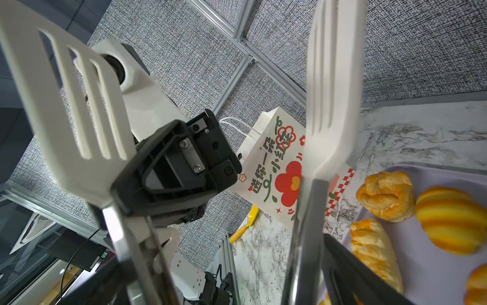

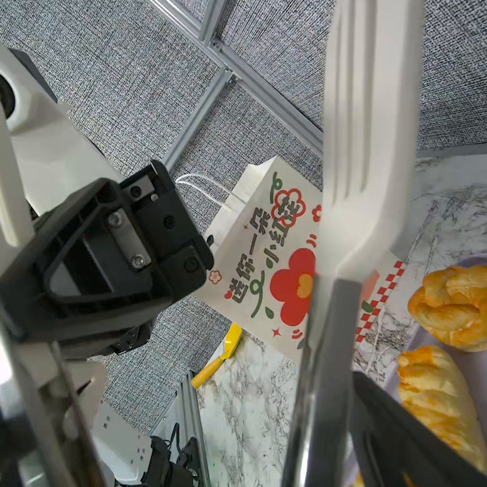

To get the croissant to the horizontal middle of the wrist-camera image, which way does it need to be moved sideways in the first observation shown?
left
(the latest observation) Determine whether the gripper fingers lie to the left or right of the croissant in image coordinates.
left
